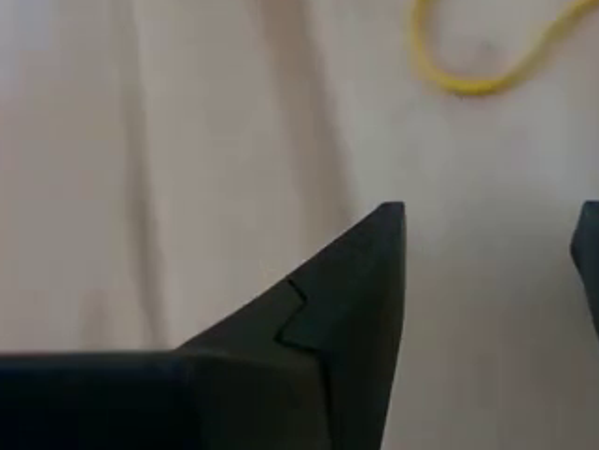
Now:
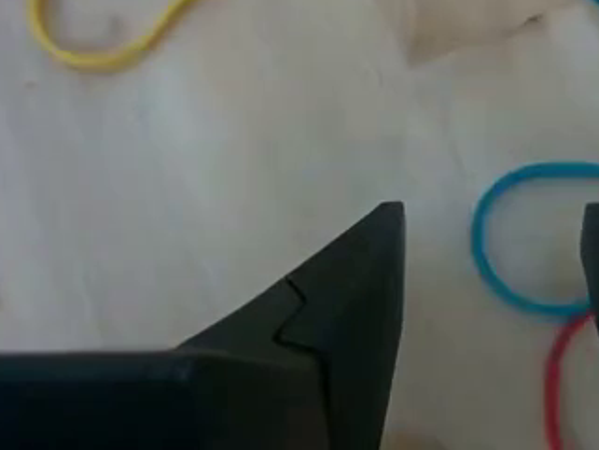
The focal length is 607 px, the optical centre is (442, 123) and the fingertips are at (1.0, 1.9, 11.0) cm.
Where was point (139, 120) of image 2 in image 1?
[512, 140]
